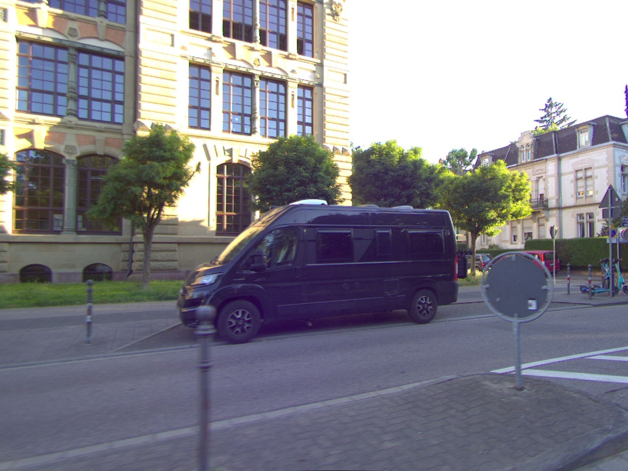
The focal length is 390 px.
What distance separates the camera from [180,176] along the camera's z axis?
1331cm

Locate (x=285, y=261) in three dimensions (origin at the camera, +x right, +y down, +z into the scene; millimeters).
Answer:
(-507, 475, 7192)

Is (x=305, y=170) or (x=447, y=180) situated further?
(x=447, y=180)

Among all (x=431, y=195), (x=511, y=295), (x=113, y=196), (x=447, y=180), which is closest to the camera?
(x=511, y=295)

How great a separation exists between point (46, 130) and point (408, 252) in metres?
16.9

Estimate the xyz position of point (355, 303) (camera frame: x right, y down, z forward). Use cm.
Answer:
(85, 132, 775)

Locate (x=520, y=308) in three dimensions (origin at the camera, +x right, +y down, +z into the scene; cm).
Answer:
(206, 70, 372)

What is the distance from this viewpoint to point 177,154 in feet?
41.7

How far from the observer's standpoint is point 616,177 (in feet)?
103

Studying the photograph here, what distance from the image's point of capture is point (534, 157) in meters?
37.1

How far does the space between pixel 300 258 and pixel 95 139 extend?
14.9 meters

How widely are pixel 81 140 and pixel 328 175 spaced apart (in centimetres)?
1133

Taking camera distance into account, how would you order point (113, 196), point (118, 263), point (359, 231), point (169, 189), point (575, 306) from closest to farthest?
1. point (359, 231)
2. point (575, 306)
3. point (113, 196)
4. point (169, 189)
5. point (118, 263)

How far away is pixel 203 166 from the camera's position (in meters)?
18.8

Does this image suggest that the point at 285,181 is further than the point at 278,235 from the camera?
Yes

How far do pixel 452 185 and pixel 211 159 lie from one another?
11721mm

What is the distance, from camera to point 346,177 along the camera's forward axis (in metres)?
18.0

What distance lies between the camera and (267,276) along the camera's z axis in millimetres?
7035

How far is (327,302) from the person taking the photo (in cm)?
751

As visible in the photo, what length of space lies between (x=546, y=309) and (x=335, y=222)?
615cm

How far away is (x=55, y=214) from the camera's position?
61.2 ft

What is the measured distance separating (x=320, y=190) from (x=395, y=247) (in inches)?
259

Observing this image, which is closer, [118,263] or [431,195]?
[431,195]
